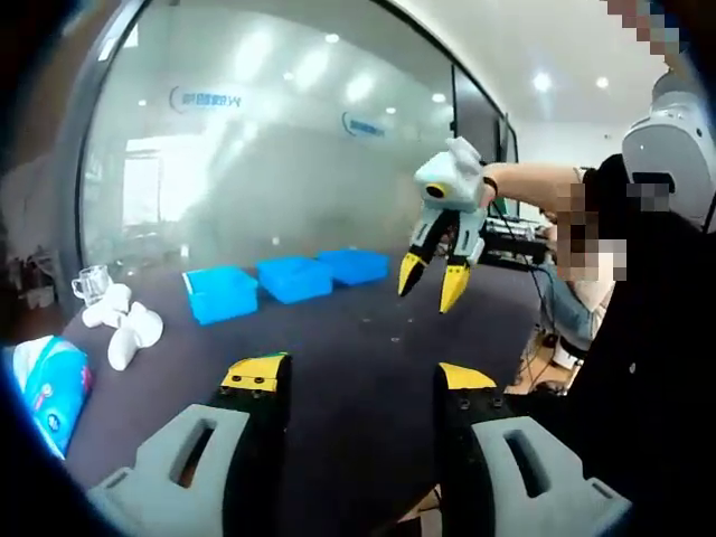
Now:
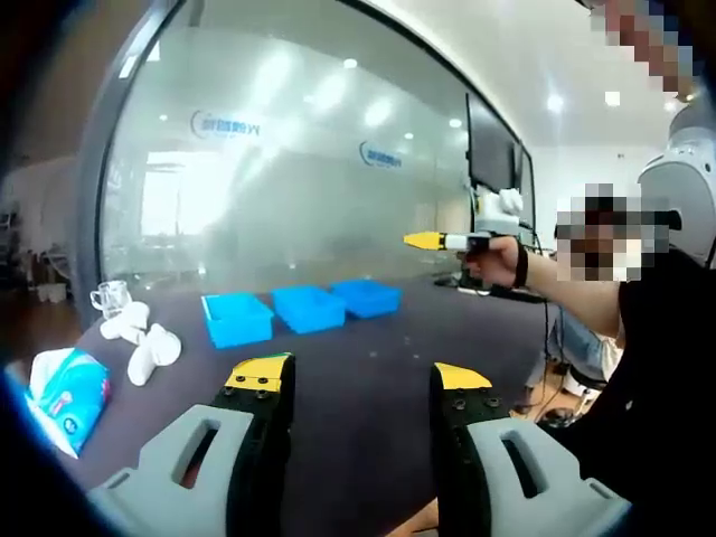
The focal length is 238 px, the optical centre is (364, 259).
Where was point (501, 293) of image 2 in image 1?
[490, 261]
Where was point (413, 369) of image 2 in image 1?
[407, 334]
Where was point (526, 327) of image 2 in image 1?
[517, 298]
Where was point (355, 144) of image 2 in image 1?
[337, 115]
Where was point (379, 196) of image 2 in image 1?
[363, 167]
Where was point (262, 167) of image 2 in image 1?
[243, 140]
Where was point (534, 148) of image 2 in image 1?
[518, 124]
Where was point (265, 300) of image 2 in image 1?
[249, 271]
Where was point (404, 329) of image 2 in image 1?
[394, 296]
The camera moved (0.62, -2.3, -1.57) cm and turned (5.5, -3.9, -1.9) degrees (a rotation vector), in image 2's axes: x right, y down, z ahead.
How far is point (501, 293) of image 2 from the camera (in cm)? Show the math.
Match in image 1: (490, 261)
Lens distortion: too large to triangulate
Depth by eye ≈ 71.6 cm
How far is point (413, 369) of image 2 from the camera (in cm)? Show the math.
Match in image 1: (407, 334)
Lens distortion: too large to triangulate
Depth by eye ≈ 31.2 cm
